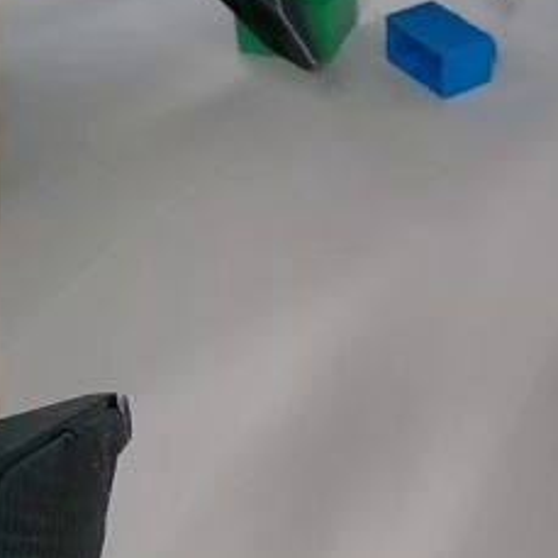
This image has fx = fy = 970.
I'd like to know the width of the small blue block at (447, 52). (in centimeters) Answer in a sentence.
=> A gripper closing on the small blue block at (447, 52) needs an opening of about 2cm.
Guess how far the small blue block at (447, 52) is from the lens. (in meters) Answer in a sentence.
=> The depth of the small blue block at (447, 52) is 0.28m.
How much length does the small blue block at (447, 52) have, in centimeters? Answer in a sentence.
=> In real life, the small blue block at (447, 52) is about 4cm long.
